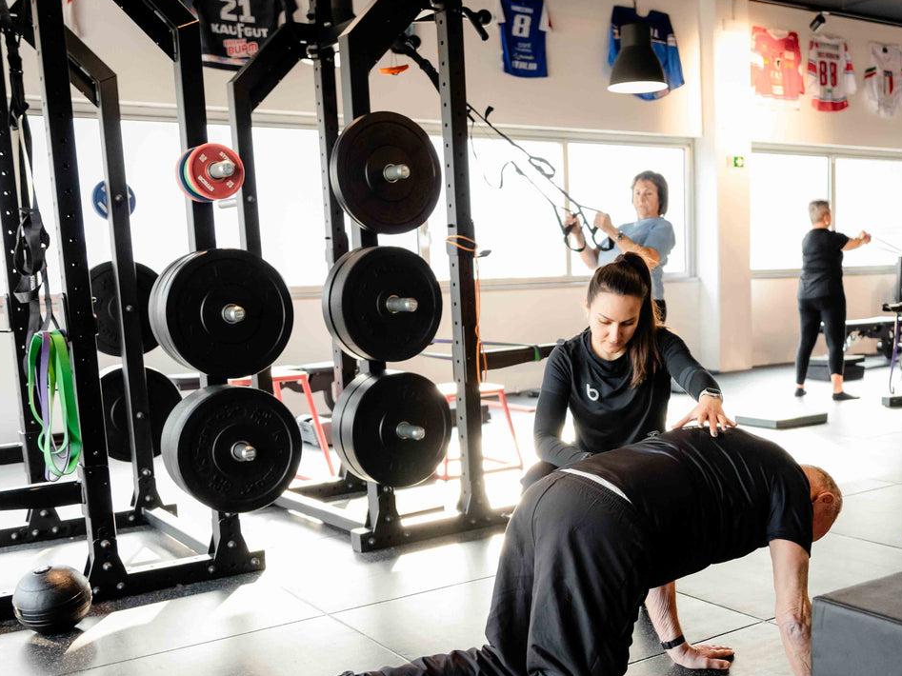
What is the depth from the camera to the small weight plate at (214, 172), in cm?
359.4
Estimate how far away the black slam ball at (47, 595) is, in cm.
322.9
